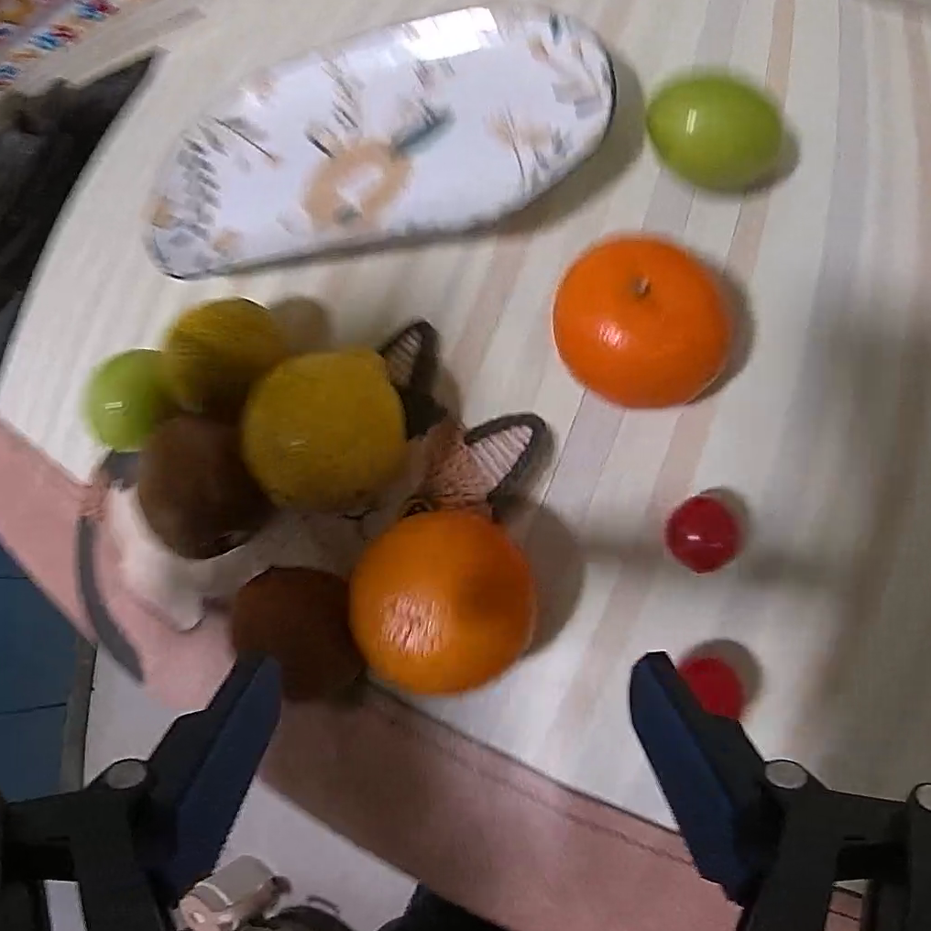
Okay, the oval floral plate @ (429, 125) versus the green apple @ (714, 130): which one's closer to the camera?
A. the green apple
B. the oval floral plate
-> A.
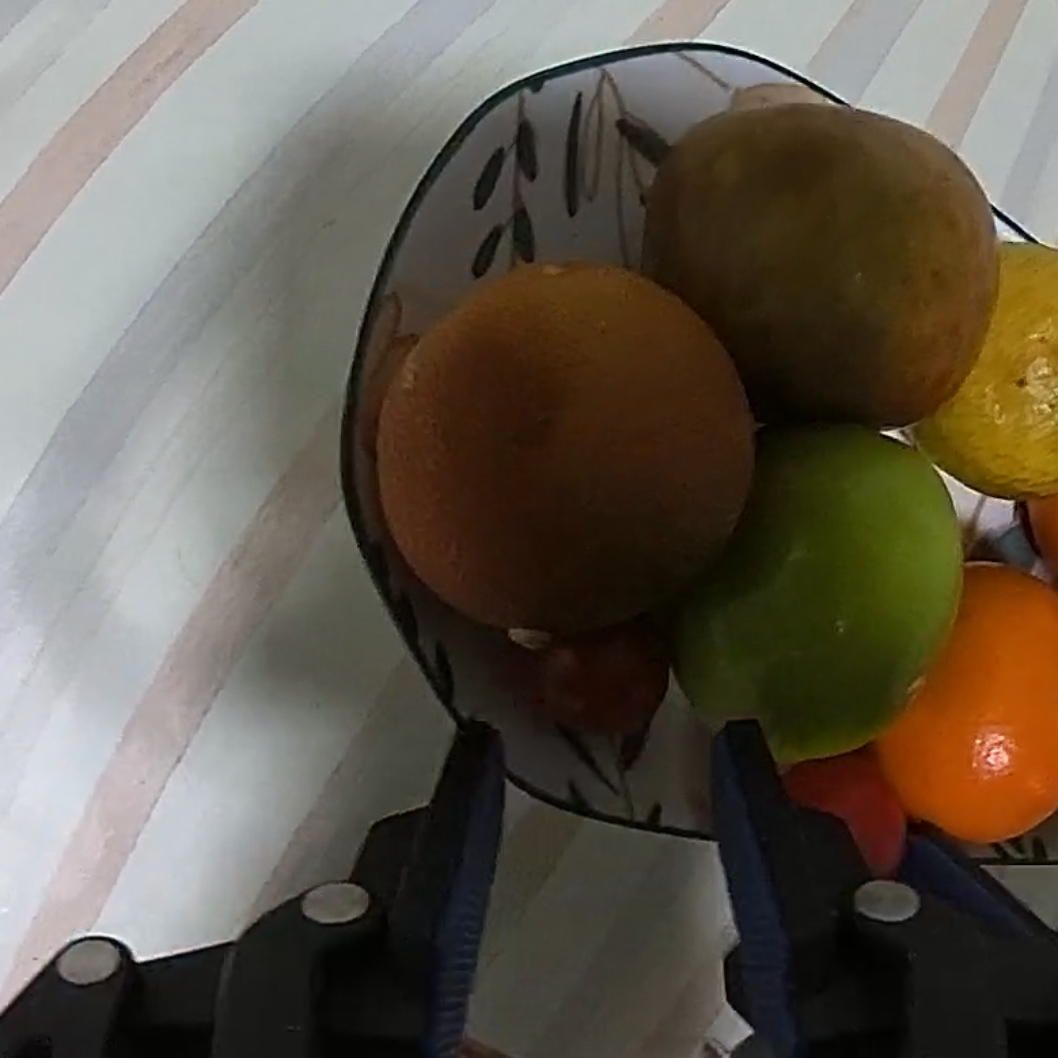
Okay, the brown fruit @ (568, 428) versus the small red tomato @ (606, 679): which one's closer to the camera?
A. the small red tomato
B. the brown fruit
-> B.
